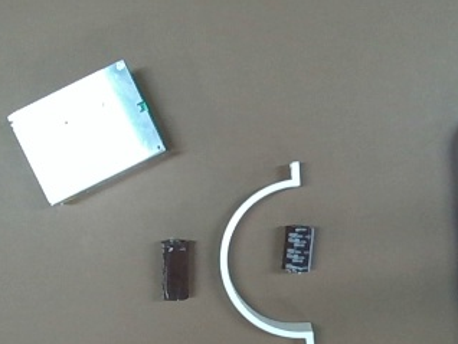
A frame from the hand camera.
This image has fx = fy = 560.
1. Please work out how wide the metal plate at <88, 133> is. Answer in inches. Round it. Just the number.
5
